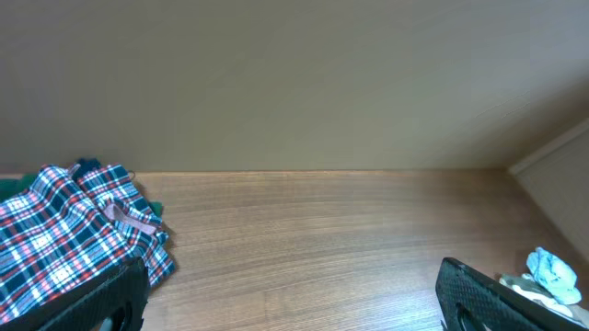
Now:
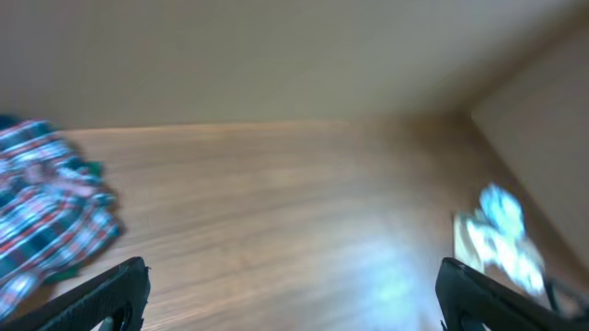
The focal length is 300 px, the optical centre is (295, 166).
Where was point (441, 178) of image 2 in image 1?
[482, 236]
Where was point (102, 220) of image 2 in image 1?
[161, 257]
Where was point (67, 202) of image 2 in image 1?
[136, 239]
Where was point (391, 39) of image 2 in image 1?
[431, 102]
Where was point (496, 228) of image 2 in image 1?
[548, 295]
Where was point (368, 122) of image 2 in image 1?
[406, 176]
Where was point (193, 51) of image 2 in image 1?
[252, 111]
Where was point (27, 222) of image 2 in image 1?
[102, 256]
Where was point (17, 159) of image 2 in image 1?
[99, 198]
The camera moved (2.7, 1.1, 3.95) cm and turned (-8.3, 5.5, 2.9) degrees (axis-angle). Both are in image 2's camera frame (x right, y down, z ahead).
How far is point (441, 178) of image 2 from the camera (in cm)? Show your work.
In image 1: (482, 236)
Lens distortion: small
Without the rotation = (482, 236) rotated by (8.3, -5.5, -2.9) degrees = (443, 181)
Shift in y = 181 - 178 = 3 px, too small to triangulate
Depth by eye ≈ 80.8 cm
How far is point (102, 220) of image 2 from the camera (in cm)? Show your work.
In image 1: (161, 257)
Lens distortion: small
Without the rotation = (161, 257) rotated by (8.3, -5.5, -2.9) degrees = (134, 222)
Shift in x = 134 - 102 = 32 px
Pixels from centre = 134 - 295 = -161 px
Depth = (focal length · move right - pixels from centre · move ahead) / shift = (300 · 2.7 - (-161) · 3.95) / 32 = (810 - (-635.95)) / 32 = 1445.95 / 32 = 45.2 cm
